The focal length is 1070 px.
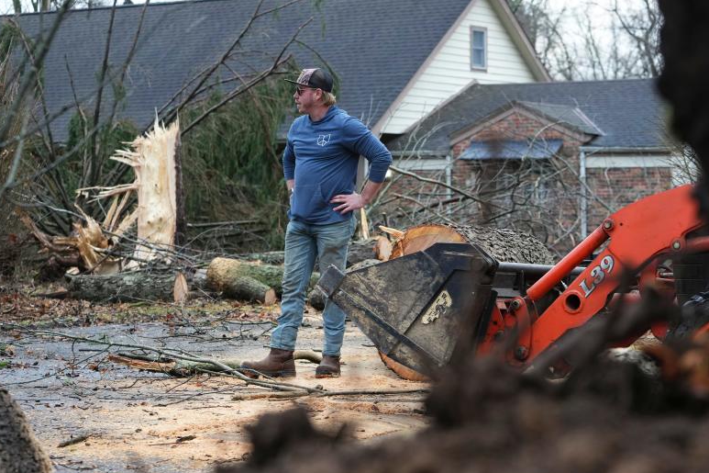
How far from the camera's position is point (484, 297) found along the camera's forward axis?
21.6 ft

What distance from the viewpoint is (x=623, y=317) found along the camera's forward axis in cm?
208

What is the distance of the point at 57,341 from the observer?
34.2 feet

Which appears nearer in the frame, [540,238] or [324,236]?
[324,236]

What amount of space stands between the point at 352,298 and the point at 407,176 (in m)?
9.80

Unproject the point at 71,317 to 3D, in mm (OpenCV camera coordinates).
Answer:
(-3243, 924, 12293)

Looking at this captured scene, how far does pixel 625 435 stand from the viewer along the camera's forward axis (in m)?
1.79

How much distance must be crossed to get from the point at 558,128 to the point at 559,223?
975 cm

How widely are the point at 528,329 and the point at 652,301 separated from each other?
179 inches

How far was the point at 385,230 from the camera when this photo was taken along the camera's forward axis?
957 cm

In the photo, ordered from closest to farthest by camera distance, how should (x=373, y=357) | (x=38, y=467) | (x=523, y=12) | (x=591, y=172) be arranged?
(x=38, y=467) < (x=373, y=357) < (x=591, y=172) < (x=523, y=12)

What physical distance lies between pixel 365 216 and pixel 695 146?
12.8 meters

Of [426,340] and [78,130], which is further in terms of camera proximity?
[78,130]

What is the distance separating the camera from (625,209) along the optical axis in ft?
20.2

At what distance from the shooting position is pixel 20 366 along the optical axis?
8745mm

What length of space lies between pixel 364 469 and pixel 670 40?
101cm

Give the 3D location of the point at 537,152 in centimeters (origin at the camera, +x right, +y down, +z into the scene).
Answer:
(370, -169, 2158)

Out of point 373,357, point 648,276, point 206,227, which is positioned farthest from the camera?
point 206,227

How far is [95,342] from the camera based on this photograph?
7.80 metres

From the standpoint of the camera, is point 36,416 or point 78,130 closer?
point 36,416

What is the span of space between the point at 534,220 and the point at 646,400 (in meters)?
11.7

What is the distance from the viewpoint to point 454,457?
1.82 m

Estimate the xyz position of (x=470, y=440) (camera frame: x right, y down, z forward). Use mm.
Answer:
(202, 353, 1849)
